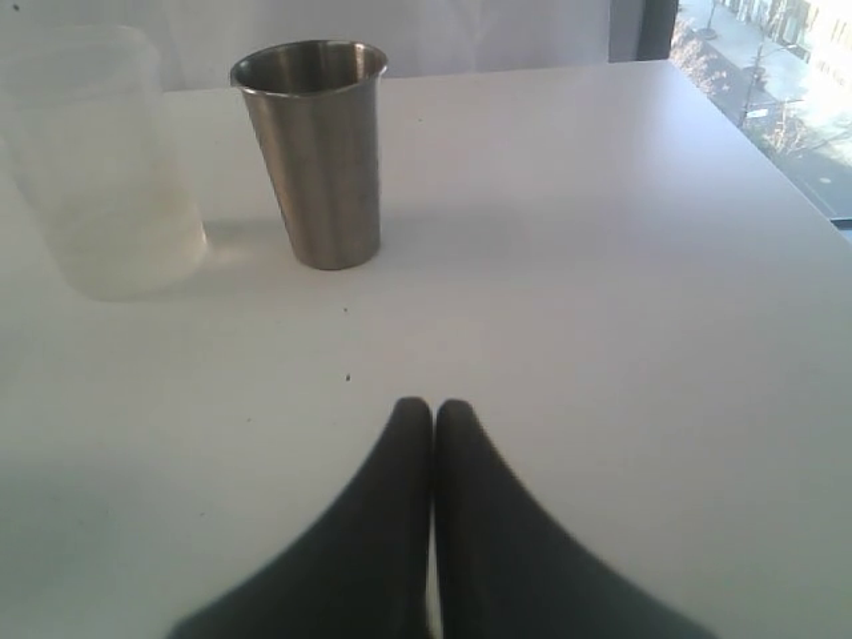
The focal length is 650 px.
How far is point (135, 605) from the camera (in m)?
0.255
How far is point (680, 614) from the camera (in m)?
0.238
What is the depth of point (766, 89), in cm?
183.9
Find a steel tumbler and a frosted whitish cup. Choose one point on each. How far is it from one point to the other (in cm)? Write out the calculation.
Steel tumbler: pixel (314, 149), depth ≈ 36.6 cm
Frosted whitish cup: pixel (99, 167), depth ≈ 36.9 cm
Difference across the image ≈ 12.1 cm
Depth difference = 36.9 − 36.6 = 0.3 cm
Total distance = √(difference across the image² + depth difference²) = √(12.1² + 0.3²) = 12.1 cm
